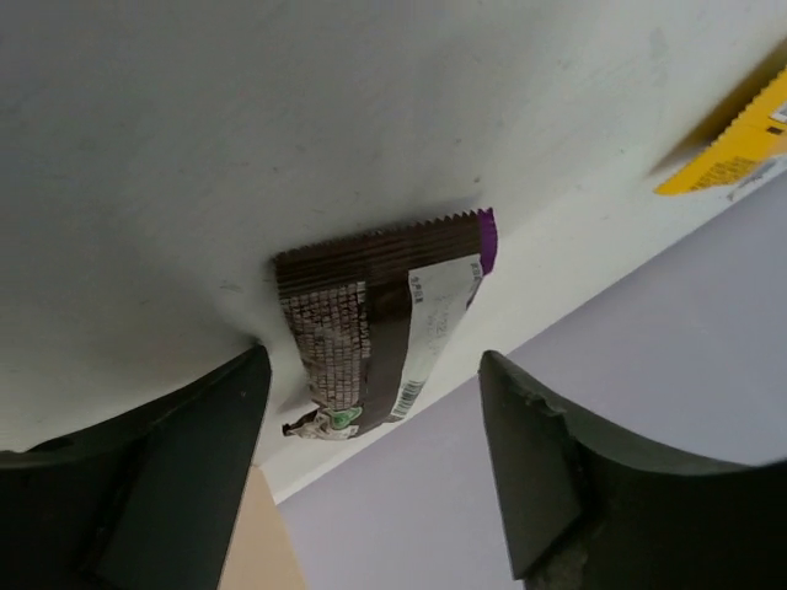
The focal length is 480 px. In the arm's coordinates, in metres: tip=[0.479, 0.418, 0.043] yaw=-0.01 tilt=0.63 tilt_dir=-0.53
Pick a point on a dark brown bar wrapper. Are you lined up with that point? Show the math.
Dark brown bar wrapper: at (375, 323)
Going straight down, the gripper lands at: (373, 355)
Offset right in the image ≈ 0.002 m
Offset up in the image ≈ 0.032 m
Image right, in the arm's axes = (cos(yaw), sin(yaw)) = (cos(-0.01), sin(-0.01)) = (1.000, -0.010)
Image up, in the arm's axes = (-sin(yaw), cos(yaw)) = (0.010, 1.000)
Move = offset right · image right + offset up · image up = 0.002 · (1.000, -0.010) + 0.032 · (0.010, 1.000) = (0.002, 0.032) m
Goal = tip + move = (0.479, 0.418) + (0.002, 0.032) = (0.481, 0.450) m
Length of the move = √(0.002² + 0.032²) = 0.032 m
Lined up (within 0.02 m)? 0.032 ≥ 0.02, so no
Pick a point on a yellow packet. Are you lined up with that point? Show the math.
Yellow packet: at (738, 141)
Going straight down, the gripper lands at: (373, 355)
Offset right in the image ≈ 0.161 m
Offset up in the image ≈ 0.000 m
Image right, in the arm's axes = (cos(yaw), sin(yaw)) = (cos(-0.01), sin(-0.01)) = (1.000, -0.010)
Image up, in the arm's axes = (-sin(yaw), cos(yaw)) = (0.010, 1.000)
Move = offset right · image right + offset up · image up = 0.161 · (1.000, -0.010) + 0.000 · (0.010, 1.000) = (0.161, -0.002) m
Goal = tip + move = (0.479, 0.418) + (0.161, -0.002) = (0.640, 0.416) m
Length of the move = √(0.161² + (-0.002)²) = 0.161 m
Lined up (within 0.02 m)? 0.161 ≥ 0.02, so no
